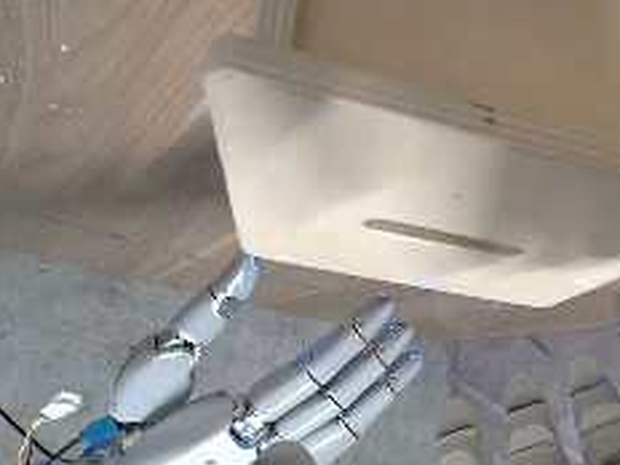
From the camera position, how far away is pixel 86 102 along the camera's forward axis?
1.479ft

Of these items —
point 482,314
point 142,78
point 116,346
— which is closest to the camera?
point 142,78

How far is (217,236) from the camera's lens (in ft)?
2.235

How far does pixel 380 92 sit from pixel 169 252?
66.2cm

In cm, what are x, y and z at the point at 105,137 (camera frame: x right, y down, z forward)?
(-13.8, -5.7, 49.5)

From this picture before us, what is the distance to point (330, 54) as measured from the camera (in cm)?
15.7

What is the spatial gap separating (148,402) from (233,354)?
65.7cm

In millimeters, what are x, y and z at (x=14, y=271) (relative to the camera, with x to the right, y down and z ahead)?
(-375, 58, 912)

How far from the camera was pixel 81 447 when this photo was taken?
41.5 cm

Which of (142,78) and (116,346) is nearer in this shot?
(142,78)

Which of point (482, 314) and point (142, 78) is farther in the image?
point (482, 314)

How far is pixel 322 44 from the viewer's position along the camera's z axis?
157 millimetres

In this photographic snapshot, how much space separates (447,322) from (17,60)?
66.2 centimetres

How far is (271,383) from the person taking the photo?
0.348m

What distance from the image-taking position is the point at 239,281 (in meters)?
0.359

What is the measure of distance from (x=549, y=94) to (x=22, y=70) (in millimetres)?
354

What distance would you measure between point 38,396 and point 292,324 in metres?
0.378

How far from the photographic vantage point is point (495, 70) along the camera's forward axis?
0.521 ft

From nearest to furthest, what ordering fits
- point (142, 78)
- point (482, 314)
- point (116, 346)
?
1. point (142, 78)
2. point (482, 314)
3. point (116, 346)

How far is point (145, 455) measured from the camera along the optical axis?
0.367m

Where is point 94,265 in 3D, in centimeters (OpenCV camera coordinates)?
(-28.2, 5.1, 92.1)

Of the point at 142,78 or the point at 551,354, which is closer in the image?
the point at 142,78

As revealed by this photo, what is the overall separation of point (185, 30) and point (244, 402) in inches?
7.20
